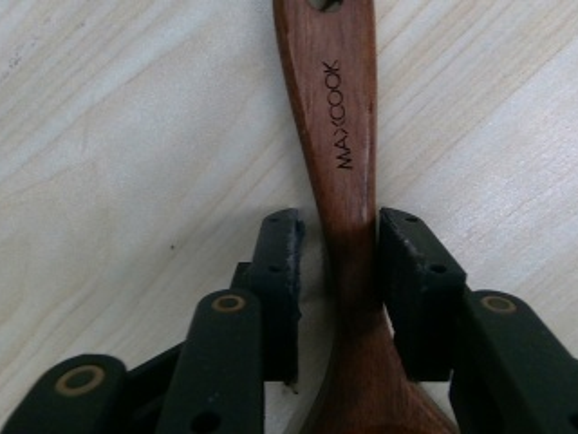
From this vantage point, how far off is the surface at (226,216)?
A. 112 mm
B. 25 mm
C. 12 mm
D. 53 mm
A
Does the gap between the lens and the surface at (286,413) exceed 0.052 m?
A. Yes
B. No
A
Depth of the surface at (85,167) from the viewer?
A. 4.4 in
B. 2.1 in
A
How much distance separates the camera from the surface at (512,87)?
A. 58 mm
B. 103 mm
B
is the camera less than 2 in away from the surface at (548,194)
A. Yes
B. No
B
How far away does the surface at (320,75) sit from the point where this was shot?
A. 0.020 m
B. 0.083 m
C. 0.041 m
B
